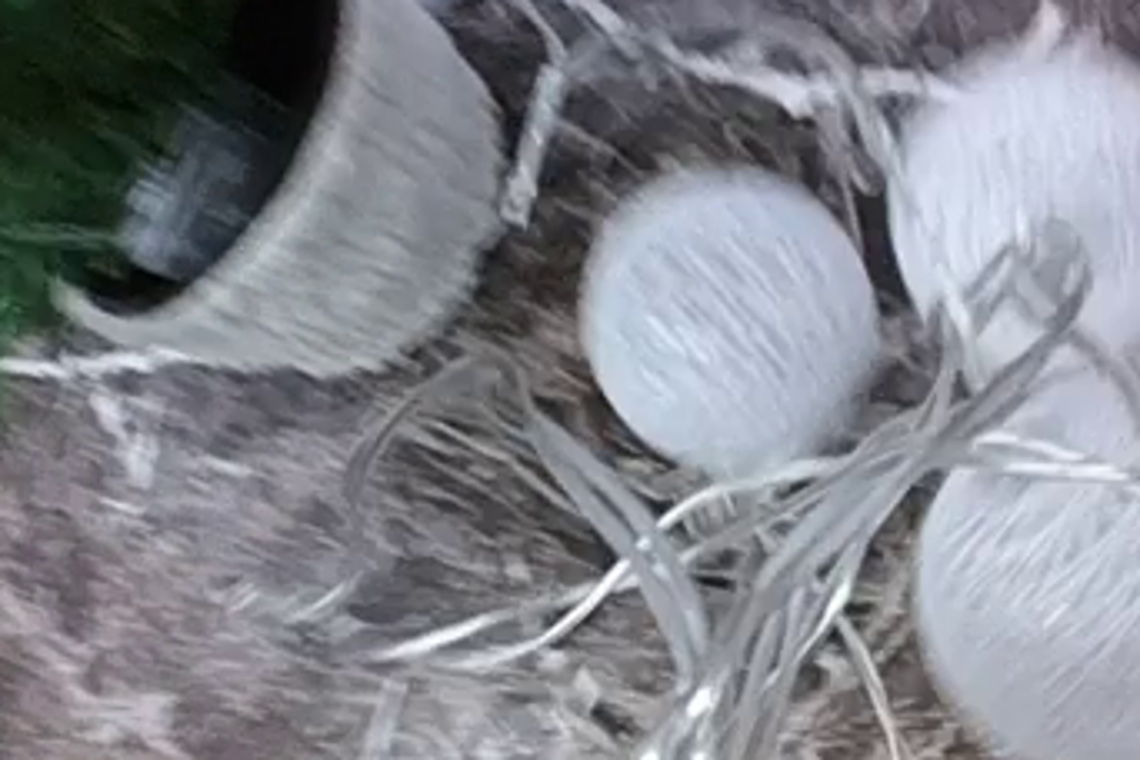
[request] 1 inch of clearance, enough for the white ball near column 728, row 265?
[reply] no
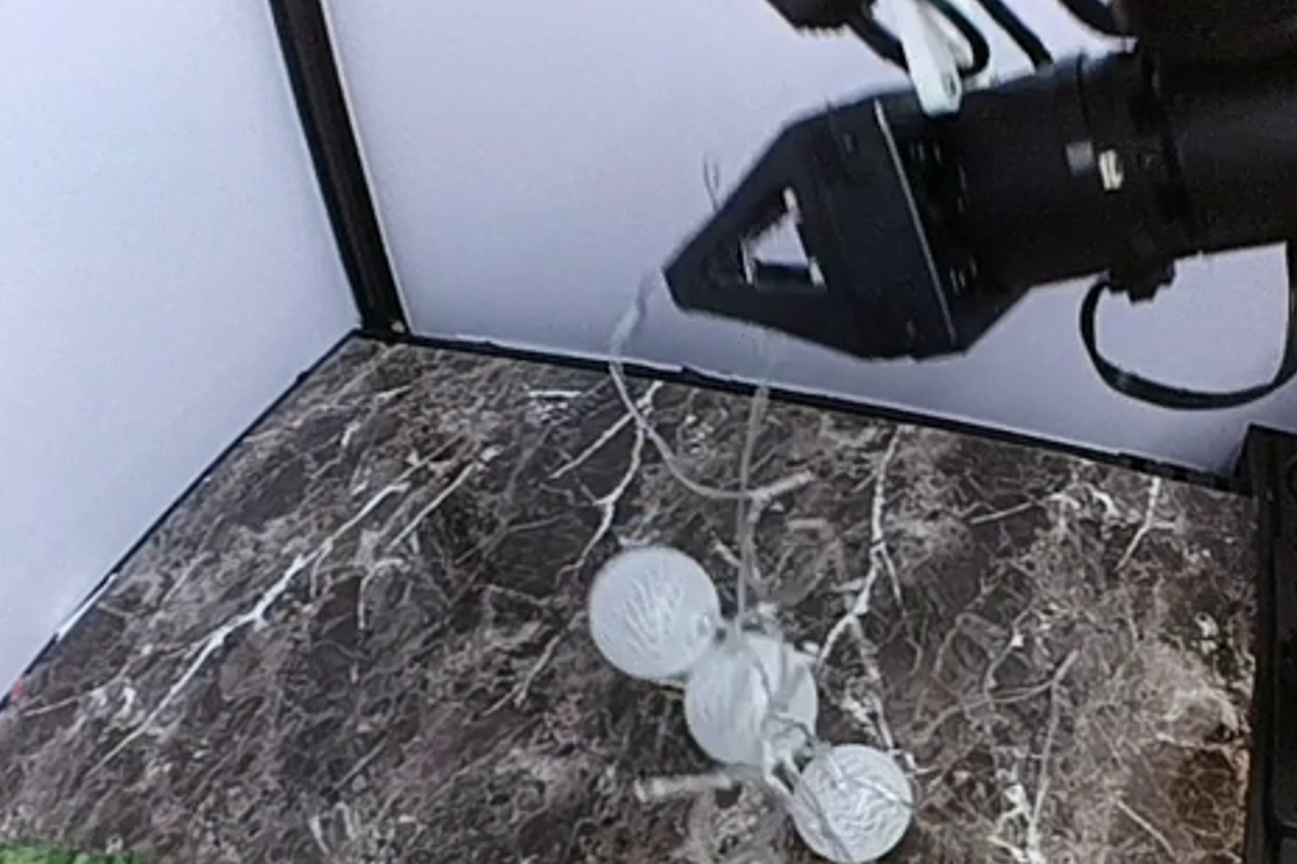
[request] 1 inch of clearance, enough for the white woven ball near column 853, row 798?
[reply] no
